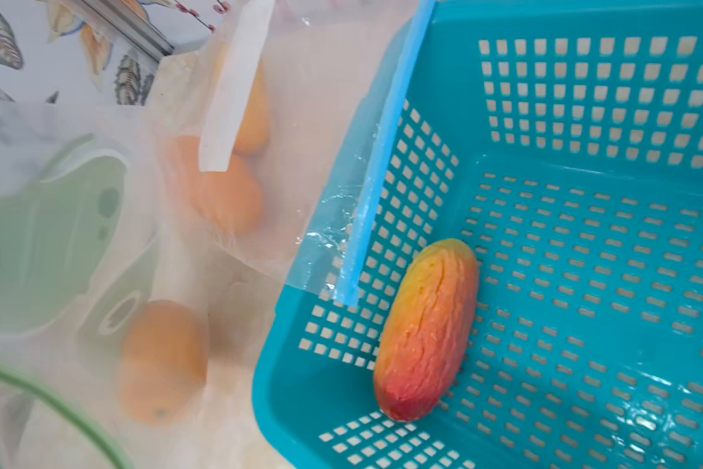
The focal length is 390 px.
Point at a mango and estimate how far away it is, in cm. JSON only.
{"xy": [427, 332], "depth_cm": 24.6}
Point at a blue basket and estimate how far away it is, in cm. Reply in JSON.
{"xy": [677, 5], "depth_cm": 17.1}
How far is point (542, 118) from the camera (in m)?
0.251
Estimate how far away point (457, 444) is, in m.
0.261
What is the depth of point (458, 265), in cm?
25.4
